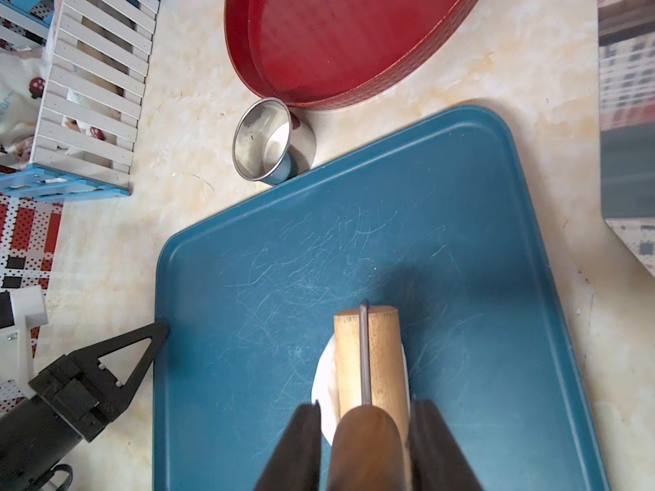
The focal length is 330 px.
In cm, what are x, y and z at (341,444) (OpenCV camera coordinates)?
(0.4, 4.5, 8.1)

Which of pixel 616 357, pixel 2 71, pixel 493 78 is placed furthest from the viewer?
pixel 2 71

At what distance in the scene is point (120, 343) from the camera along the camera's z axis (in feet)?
1.15

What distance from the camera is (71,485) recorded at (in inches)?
18.80

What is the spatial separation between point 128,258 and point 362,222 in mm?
361

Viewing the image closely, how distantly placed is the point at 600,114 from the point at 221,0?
446 millimetres

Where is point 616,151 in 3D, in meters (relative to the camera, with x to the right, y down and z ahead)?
(0.167, -0.051, 0.175)

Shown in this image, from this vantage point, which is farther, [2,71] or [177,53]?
[2,71]

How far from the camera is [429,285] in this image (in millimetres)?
225

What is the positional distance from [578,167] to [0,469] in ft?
1.49

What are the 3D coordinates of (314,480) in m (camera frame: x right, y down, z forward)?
(-0.002, 0.042, 0.066)

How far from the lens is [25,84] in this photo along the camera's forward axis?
58.5 centimetres

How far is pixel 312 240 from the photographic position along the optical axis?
0.29 meters

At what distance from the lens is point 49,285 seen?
61.5cm

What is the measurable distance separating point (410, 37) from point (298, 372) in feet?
0.89

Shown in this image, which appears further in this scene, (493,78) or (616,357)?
(493,78)

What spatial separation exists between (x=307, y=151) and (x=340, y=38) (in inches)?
4.02

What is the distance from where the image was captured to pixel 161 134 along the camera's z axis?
471 mm

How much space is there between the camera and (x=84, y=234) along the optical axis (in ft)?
1.85

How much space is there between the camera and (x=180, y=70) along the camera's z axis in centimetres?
46.7

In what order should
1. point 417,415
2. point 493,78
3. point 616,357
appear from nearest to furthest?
point 417,415
point 616,357
point 493,78

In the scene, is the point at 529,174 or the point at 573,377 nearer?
the point at 573,377

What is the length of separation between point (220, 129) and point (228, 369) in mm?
246
